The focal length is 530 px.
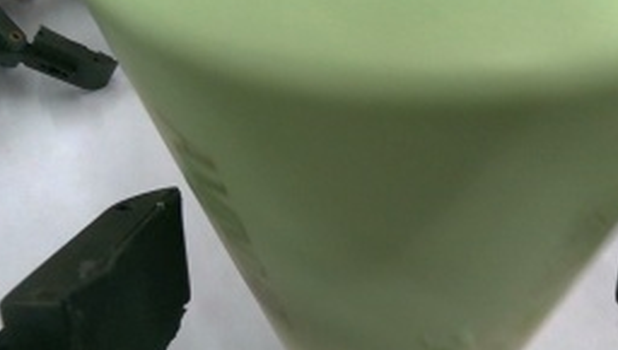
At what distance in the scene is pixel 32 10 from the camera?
349 mm

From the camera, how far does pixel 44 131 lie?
0.956 feet

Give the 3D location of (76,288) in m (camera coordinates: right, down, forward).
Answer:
(-0.029, 0.014, 0.069)

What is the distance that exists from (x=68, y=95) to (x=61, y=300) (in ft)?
0.870

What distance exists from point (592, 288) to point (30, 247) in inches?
9.70

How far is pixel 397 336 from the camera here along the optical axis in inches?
3.20

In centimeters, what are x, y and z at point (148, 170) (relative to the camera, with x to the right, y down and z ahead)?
(-7.8, -0.2, 26.7)

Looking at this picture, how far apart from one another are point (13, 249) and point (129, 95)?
9.8cm

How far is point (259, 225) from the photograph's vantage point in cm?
6.4

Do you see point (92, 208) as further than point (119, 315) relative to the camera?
Yes

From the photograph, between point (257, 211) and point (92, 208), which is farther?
point (92, 208)

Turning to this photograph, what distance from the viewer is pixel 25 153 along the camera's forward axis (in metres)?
0.284

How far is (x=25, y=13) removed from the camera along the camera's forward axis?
13.71 inches

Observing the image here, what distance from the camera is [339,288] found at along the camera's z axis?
0.070m

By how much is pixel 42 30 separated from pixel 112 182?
8.5 centimetres

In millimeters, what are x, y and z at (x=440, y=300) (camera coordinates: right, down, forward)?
(18, 17, 70)

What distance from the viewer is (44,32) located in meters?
0.275

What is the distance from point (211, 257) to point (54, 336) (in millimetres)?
168

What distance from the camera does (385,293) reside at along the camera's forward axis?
0.069m

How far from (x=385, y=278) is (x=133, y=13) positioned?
4.1cm
